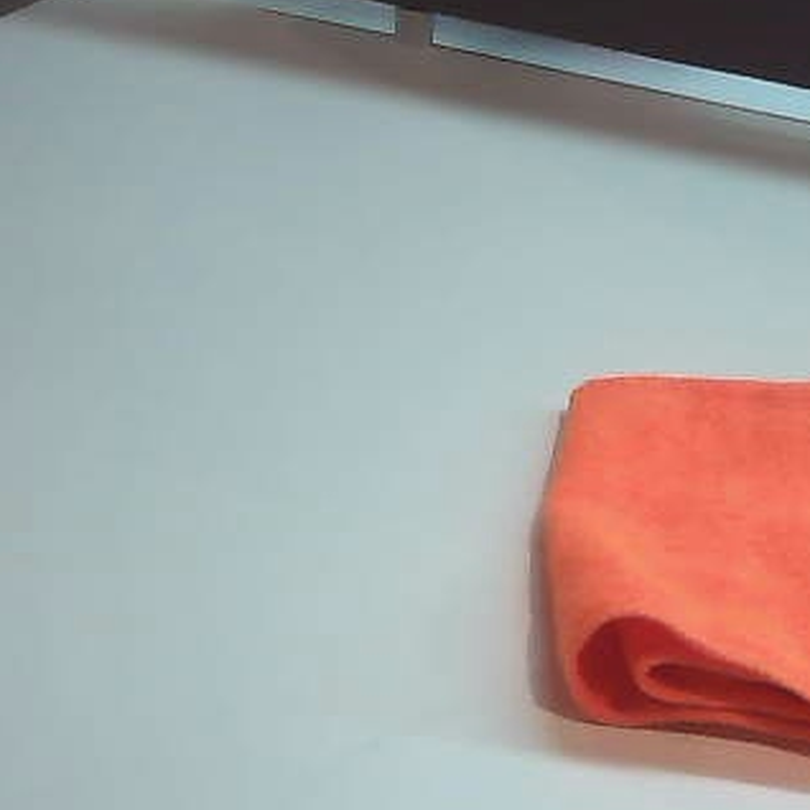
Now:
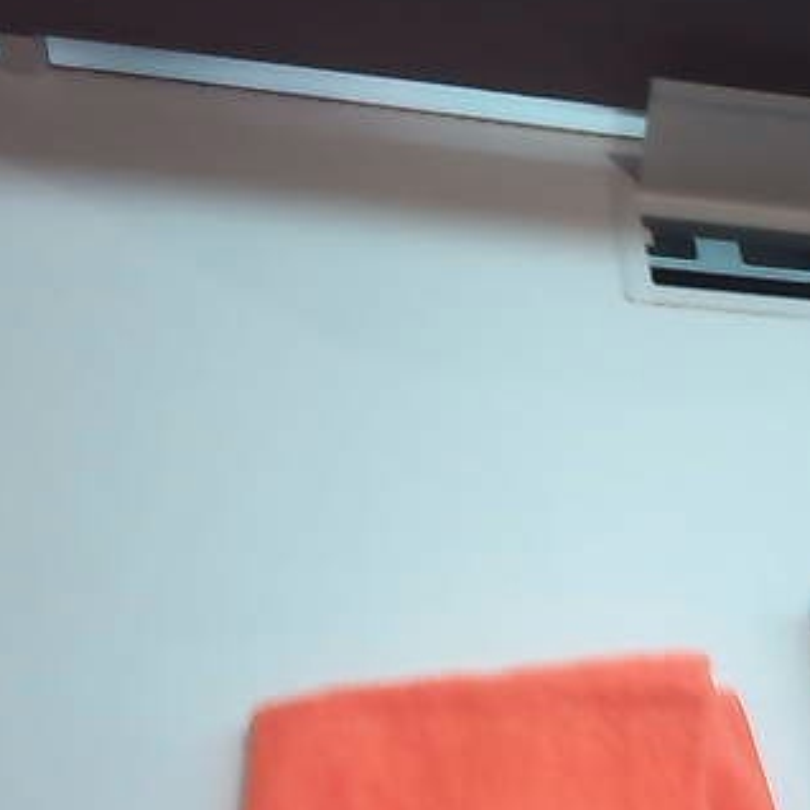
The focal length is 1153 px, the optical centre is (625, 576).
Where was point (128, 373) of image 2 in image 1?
[484, 210]
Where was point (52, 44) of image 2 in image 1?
[438, 23]
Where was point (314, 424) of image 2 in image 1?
[631, 258]
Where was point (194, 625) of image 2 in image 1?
[526, 348]
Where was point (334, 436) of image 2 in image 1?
[647, 267]
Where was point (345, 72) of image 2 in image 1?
[674, 65]
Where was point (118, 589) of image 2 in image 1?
[467, 320]
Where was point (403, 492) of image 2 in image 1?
[703, 307]
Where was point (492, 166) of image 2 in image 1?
[791, 144]
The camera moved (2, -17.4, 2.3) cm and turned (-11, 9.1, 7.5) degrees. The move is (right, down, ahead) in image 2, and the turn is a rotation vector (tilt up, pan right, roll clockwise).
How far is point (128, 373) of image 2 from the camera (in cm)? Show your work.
In image 1: (484, 210)
Lens distortion: small
Without the rotation = (484, 210) rotated by (11, -9.1, -7.5) degrees = (203, -35)
Parallax in y = -35 - 373 = -408 px
Pixels from centre = -35 - 576 = -611 px
Depth = (focal length × move down - pixels from centre × move ahead) / parallax = (1153 × (-17.4) - (-611) × 2.3) / (-408) = (-20062.2 - (-1405.3)) / (-408) = -18656.9 / (-408) = 45.7 cm
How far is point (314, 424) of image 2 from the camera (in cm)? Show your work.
In image 1: (631, 258)
Lens distortion: small
Without the rotation = (631, 258) rotated by (11, -9.1, -7.5) degrees = (379, 11)
Parallax in y = 11 - 424 = -413 px
Pixels from centre = 11 - 576 = -565 px
Depth = (focal length × move down - pixels from centre × move ahead) / parallax = (1153 × (-17.4) - (-565) × 2.3) / (-413) = (-20062.2 - (-1299.5)) / (-413) = -18762.7 / (-413) = 45.4 cm
